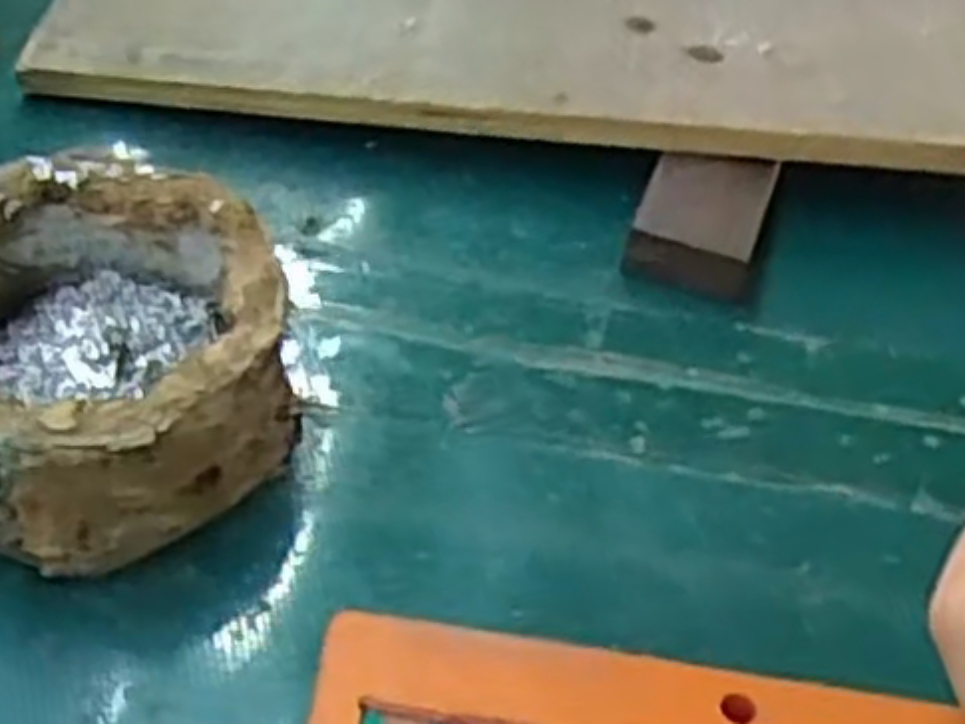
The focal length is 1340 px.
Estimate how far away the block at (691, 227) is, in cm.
34.3
